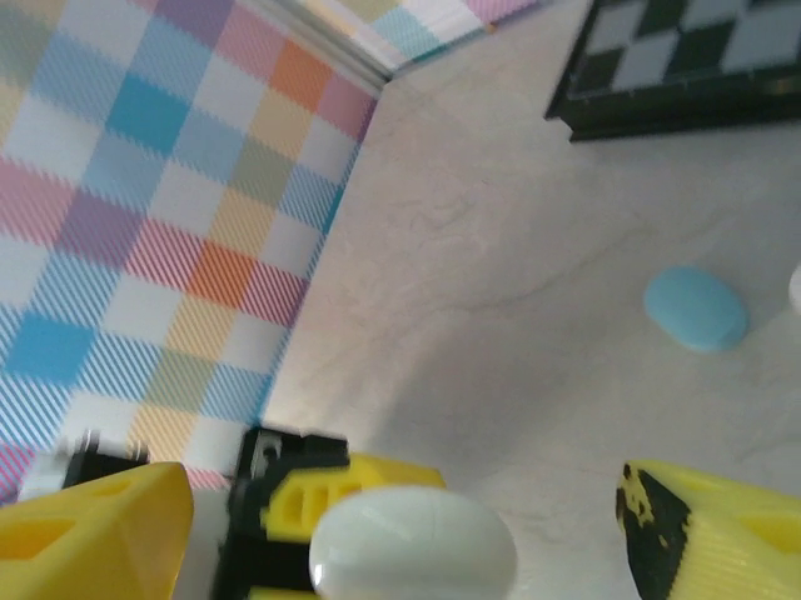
**Question:** Is the part of the chessboard located at (682, 63) lost if only the left half of the frame is kept?
**Answer:** yes

**Question:** If this photo were rotated 180 degrees, which side would the light blue case located at (696, 308) be on, right or left?
**Answer:** left

**Question:** Turned upside down by a half turn, would the image show the chessboard located at (682, 63) in its left half?
**Answer:** yes

